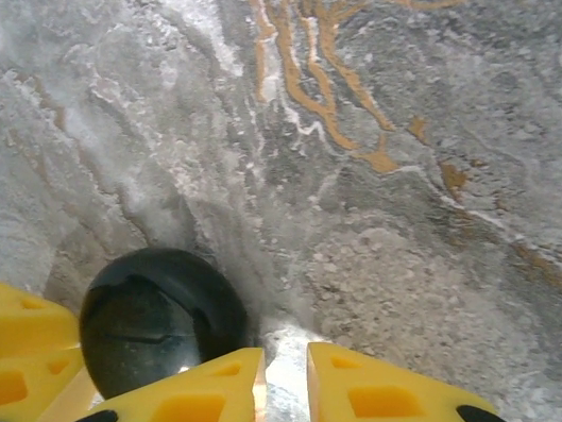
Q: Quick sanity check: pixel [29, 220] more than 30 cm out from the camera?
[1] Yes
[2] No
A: [2] No
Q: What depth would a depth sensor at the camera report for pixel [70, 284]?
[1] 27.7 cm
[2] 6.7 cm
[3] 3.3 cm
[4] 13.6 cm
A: [4] 13.6 cm
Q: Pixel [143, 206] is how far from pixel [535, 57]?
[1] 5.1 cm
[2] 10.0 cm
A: [2] 10.0 cm
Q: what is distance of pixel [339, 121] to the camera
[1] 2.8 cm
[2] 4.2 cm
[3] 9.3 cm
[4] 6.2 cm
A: [3] 9.3 cm
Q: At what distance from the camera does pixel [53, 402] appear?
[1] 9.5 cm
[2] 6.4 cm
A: [1] 9.5 cm
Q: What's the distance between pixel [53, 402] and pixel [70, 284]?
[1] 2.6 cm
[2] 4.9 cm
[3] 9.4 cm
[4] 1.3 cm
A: [2] 4.9 cm
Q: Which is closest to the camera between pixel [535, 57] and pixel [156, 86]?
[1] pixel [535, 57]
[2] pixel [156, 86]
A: [1] pixel [535, 57]
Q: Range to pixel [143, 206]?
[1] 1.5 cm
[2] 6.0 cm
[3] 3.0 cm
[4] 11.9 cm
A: [4] 11.9 cm
